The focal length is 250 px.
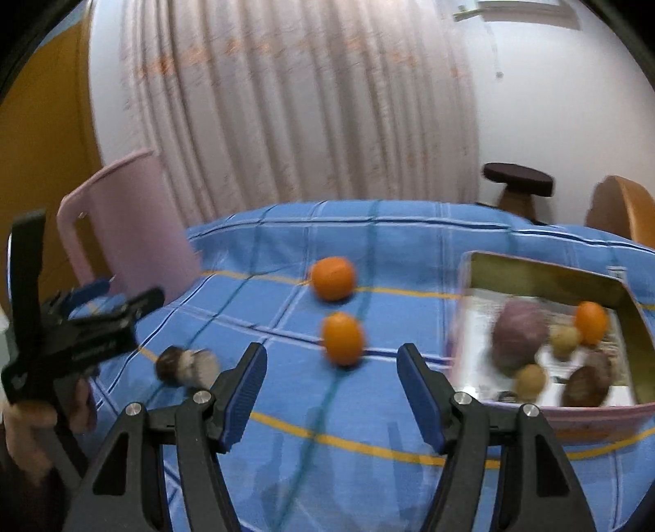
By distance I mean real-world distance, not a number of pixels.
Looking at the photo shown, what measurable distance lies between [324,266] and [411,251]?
9.1 cm

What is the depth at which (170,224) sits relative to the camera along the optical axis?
0.961 feet

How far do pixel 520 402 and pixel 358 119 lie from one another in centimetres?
128.7

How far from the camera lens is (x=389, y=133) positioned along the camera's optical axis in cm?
117.5

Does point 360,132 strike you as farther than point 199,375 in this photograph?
Yes

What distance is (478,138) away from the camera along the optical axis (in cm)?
173.2

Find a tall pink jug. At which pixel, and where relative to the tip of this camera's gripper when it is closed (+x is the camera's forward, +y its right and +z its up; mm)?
(135, 229), offset (119, -252, 104)

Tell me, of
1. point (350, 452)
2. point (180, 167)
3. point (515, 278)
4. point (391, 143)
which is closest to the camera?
point (350, 452)

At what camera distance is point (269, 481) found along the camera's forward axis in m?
0.115

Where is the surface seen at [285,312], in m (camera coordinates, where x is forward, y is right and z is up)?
(0.248, -0.045, -0.031)

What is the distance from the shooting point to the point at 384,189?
1239 mm

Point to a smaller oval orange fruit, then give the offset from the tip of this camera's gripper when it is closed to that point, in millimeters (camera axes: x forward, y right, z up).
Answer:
[343, 338], offset (44, 8, -3)

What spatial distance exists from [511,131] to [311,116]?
1833 mm

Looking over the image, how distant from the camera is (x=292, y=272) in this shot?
29.8 cm

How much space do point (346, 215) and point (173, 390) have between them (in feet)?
0.861

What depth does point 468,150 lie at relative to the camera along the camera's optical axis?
1.706 meters

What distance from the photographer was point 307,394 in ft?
0.552

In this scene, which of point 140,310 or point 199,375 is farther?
point 199,375

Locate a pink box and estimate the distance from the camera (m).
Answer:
(545,270), 0.168 m

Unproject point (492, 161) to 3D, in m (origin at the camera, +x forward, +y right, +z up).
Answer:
(1.763, 1.497, 1.109)
